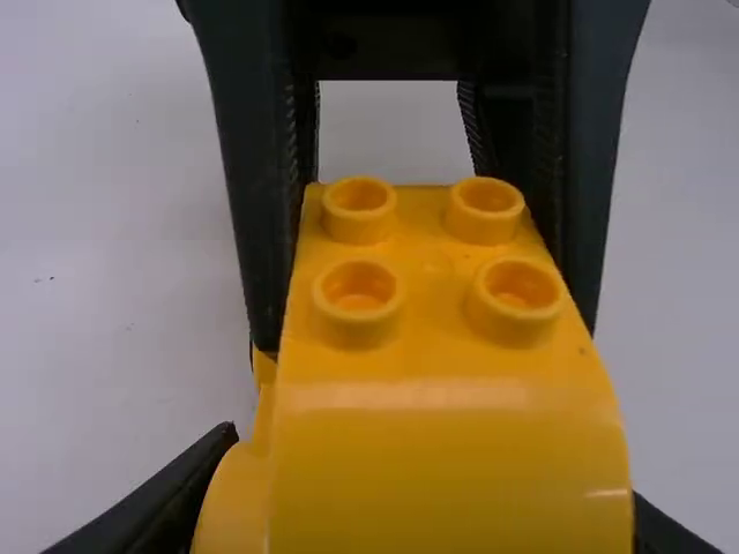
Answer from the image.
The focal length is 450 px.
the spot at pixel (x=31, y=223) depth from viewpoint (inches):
5.9
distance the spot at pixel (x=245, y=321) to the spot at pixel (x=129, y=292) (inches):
1.5
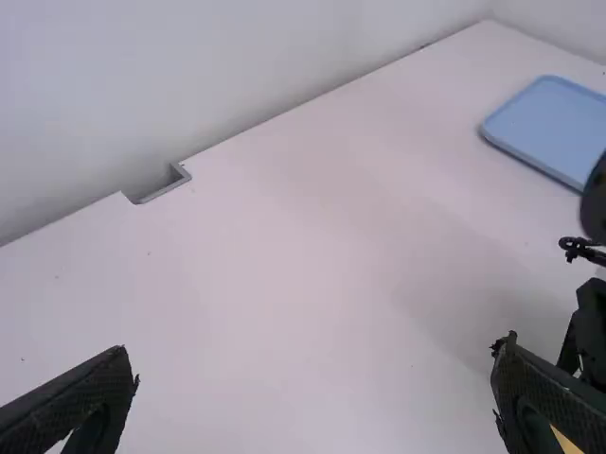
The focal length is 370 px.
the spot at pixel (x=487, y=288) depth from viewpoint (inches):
13.5
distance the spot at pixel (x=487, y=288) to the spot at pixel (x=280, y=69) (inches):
13.9
